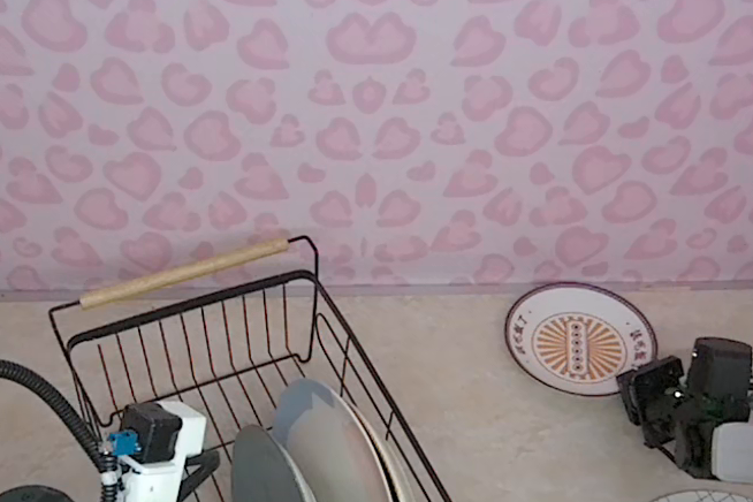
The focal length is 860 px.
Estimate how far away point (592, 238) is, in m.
1.205
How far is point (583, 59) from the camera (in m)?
1.001
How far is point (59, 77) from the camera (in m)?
1.007
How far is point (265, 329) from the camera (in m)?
1.091
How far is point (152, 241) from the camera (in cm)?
120.0
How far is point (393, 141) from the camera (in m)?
1.085
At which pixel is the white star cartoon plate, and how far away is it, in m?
(398, 495), 0.785 m
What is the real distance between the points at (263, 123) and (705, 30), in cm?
51.9
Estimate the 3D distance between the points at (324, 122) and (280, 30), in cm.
12.8
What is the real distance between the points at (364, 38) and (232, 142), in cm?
21.0
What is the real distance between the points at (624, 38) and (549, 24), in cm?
8.7
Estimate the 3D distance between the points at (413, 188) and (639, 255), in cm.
35.2
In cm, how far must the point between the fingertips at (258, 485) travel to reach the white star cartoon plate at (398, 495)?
18.2
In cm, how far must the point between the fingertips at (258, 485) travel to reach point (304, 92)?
56.6
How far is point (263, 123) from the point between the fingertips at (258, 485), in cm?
56.7
